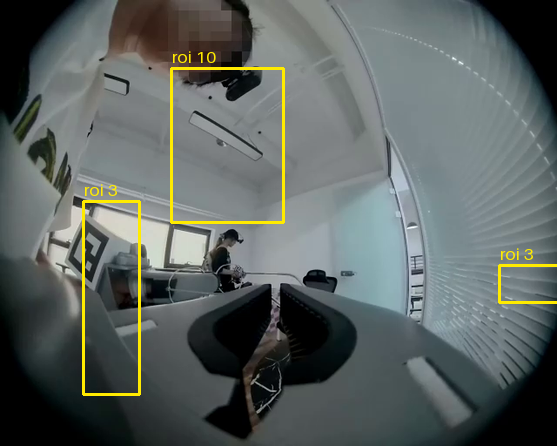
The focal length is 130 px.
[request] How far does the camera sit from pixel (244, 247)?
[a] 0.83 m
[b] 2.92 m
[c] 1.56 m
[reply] b
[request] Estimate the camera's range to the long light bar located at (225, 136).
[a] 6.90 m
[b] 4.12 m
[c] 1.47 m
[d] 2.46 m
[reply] c
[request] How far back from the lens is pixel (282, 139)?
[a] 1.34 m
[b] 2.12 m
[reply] b
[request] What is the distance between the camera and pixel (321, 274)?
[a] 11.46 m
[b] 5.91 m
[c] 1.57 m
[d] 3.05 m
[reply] c
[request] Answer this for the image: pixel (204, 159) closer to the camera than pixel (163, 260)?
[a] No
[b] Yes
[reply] a
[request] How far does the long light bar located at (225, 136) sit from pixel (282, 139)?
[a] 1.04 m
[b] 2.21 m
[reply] a
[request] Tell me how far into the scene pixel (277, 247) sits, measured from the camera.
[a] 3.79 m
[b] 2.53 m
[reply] b
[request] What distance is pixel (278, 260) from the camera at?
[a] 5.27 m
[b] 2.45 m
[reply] b
